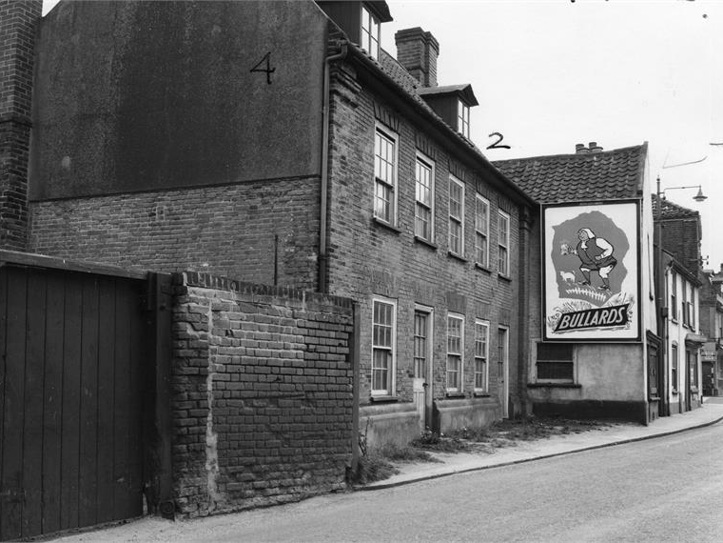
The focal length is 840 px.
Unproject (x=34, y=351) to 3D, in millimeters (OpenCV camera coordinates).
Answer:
(-2824, 686, 7274)

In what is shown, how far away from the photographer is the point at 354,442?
10.6m

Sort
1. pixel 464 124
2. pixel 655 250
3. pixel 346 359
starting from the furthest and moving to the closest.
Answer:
pixel 655 250 > pixel 464 124 > pixel 346 359

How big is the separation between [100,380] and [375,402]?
6828 mm

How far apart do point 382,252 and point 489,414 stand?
7.16 metres

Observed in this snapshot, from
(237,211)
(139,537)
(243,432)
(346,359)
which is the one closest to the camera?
(139,537)

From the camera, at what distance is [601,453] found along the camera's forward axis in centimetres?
1567

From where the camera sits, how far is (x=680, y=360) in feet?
111

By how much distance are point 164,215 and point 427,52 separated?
1314 centimetres

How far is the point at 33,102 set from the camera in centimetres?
1494

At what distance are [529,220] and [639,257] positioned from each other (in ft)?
10.5

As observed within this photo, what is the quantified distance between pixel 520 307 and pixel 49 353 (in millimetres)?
17505

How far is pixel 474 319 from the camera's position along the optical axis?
64.0 ft

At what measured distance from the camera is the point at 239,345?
9155 mm

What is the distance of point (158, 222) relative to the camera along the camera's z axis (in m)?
13.7

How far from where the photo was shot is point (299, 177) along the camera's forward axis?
42.1ft

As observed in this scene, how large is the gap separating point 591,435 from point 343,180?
979 cm

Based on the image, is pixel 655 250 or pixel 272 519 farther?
pixel 655 250

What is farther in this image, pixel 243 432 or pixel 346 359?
pixel 346 359

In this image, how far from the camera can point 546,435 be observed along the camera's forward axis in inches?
734

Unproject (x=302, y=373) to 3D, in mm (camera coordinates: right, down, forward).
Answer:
(-699, 1222, 10062)

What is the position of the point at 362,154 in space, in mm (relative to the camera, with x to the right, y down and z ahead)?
(23, -1907, 13781)

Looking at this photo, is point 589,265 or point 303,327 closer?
point 303,327
